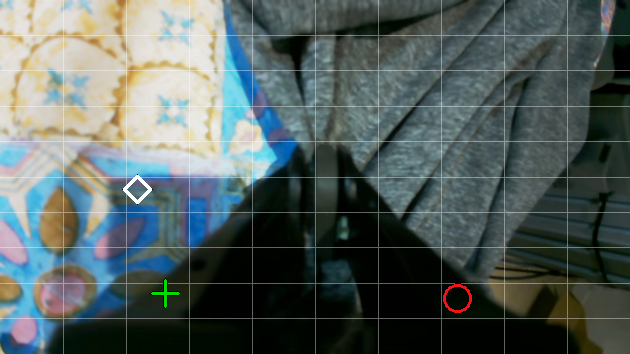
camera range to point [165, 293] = 5 cm
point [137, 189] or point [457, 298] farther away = point [137, 189]
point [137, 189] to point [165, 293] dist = 4 cm
